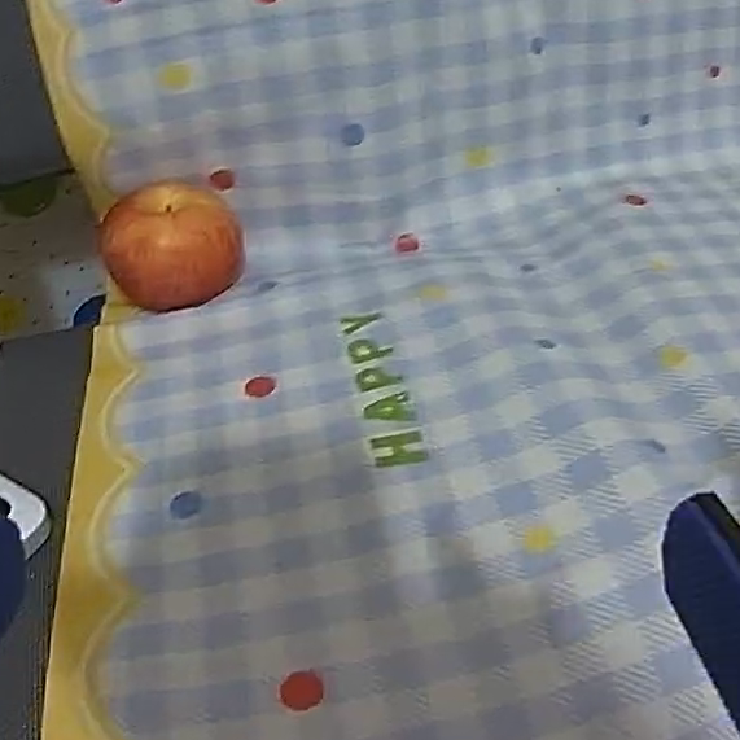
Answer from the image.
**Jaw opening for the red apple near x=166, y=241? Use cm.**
I'd say 8.0 cm.

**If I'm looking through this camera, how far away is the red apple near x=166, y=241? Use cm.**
Roughly 43.1 cm.

